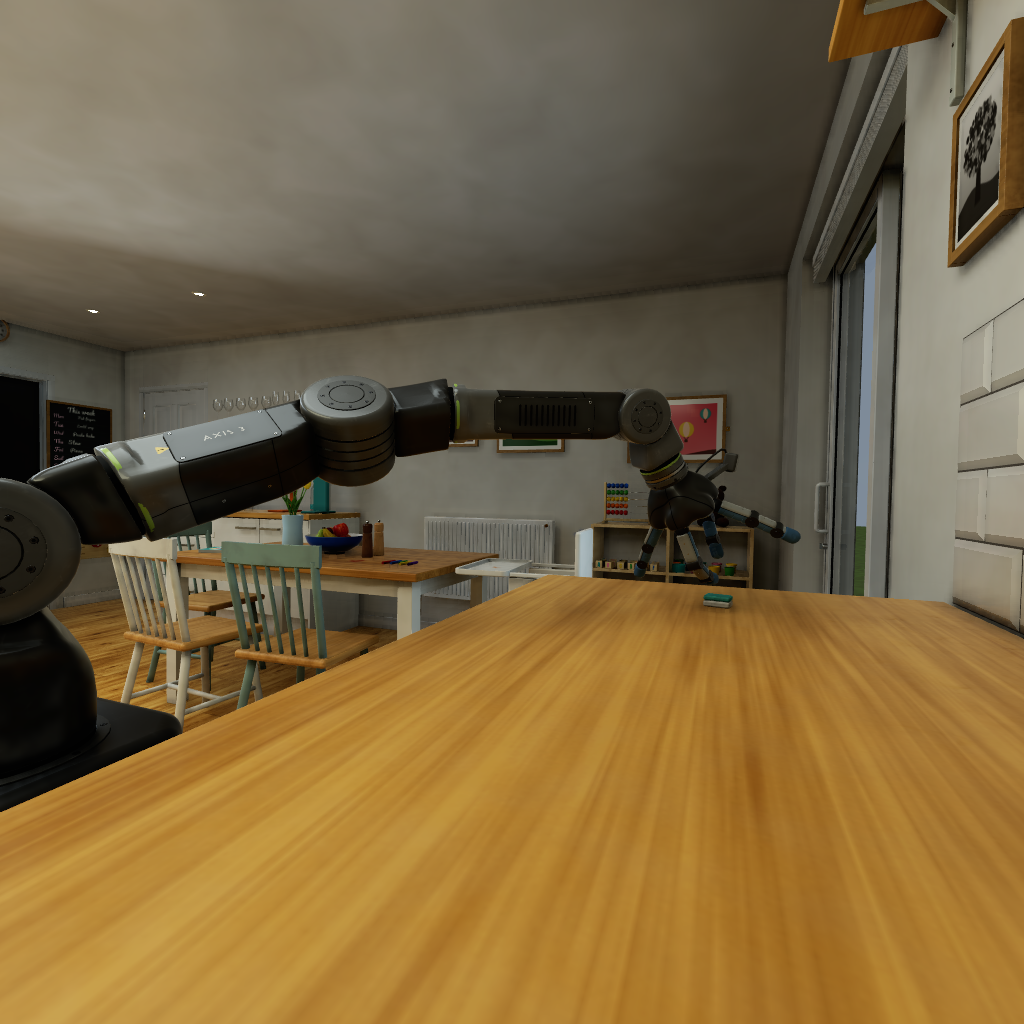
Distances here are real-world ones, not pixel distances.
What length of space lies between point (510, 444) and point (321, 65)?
241.8 cm

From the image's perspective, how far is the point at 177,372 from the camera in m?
5.065

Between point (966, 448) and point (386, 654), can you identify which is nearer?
point (386, 654)

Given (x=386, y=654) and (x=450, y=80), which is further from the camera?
(x=450, y=80)

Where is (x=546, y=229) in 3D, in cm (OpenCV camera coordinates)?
(17.4, -142.6, 275.2)

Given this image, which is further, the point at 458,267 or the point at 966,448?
the point at 458,267

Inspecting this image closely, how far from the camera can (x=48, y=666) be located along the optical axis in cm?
43.0

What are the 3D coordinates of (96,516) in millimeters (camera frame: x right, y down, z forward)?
(-352, 4, 462)

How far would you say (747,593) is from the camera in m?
0.888

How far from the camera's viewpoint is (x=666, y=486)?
0.734 meters

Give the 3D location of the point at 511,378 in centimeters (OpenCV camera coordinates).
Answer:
(-0.4, -95.1, 388.3)

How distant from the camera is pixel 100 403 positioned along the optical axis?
5.120 meters

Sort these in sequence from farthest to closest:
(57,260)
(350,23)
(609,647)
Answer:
(57,260) → (350,23) → (609,647)

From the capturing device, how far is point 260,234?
2854 mm

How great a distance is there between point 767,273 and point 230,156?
2.852 meters

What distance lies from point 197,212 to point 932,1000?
11.076 feet

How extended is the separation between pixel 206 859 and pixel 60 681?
1.048 ft

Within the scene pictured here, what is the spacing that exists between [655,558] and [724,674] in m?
3.143

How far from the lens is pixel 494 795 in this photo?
27.7 cm

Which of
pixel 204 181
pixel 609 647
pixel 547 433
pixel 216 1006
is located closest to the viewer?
pixel 216 1006

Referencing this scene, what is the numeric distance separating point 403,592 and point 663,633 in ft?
5.675

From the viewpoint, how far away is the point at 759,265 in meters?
3.134

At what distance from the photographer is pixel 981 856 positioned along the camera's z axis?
236mm
